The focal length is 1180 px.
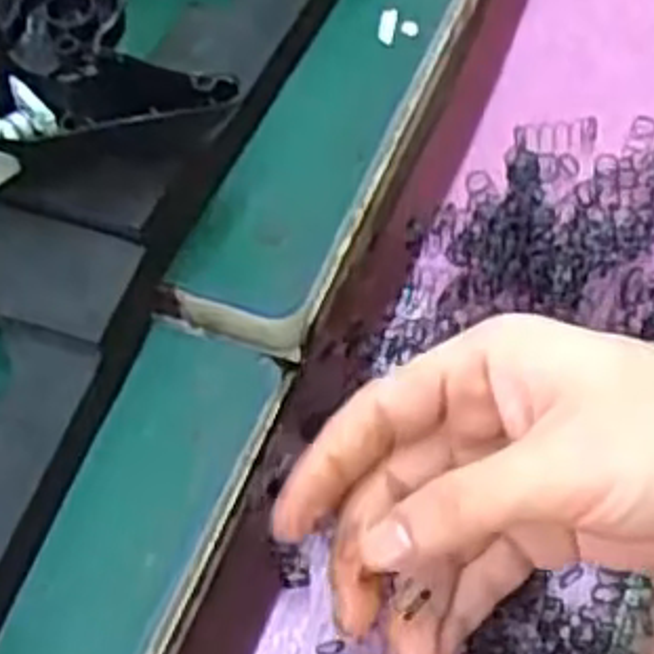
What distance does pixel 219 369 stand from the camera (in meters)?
0.404

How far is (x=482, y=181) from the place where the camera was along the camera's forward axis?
541mm

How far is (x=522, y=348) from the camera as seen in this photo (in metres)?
0.331

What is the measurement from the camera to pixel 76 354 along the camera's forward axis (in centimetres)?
37.3

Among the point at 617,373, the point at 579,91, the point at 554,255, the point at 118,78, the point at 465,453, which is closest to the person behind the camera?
the point at 617,373

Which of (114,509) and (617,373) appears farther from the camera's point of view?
(114,509)

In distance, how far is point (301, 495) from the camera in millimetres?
339

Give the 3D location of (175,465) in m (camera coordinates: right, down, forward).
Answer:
(-0.050, 0.046, 0.387)

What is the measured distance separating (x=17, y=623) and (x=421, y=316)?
21.9cm

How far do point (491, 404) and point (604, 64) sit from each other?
0.333m

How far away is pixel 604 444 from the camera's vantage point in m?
0.299

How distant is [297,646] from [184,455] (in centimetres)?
10.0

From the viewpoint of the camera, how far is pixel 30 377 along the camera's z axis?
1.225 ft

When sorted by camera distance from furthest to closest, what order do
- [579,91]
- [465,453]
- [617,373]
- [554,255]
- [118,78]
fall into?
[579,91] → [554,255] → [118,78] → [465,453] → [617,373]

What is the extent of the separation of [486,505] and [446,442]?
0.155 feet

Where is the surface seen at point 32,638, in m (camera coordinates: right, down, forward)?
(-0.091, 0.096, 0.359)

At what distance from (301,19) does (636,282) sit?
17.9 centimetres

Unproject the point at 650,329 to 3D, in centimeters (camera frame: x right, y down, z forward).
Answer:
(14.0, 0.1, 50.4)

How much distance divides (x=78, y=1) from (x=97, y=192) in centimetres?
6.1

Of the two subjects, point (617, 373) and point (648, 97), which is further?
point (648, 97)

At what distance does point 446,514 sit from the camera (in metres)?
0.312

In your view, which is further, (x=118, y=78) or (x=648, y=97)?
(x=648, y=97)

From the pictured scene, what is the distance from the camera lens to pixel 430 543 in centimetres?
31.4
